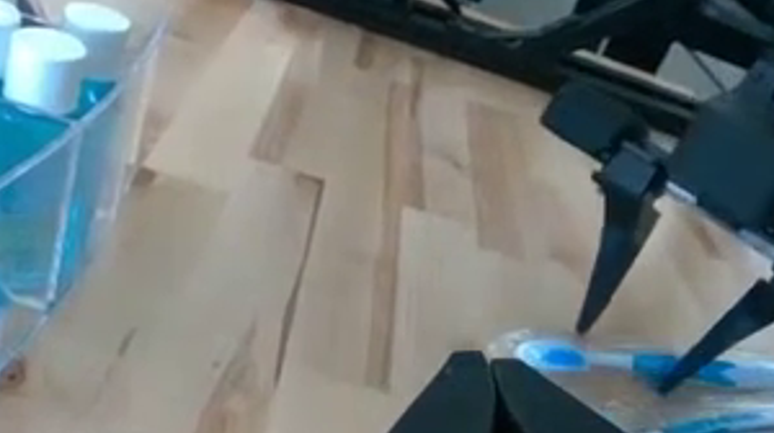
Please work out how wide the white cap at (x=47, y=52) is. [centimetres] Roughly 2.1 centimetres.
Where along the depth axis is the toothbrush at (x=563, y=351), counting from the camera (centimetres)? 38.2 centimetres or so.
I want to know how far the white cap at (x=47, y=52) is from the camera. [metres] It's roughly 0.256 metres from the lens.
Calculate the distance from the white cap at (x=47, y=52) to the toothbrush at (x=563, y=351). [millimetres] That's roughly 246 millimetres.
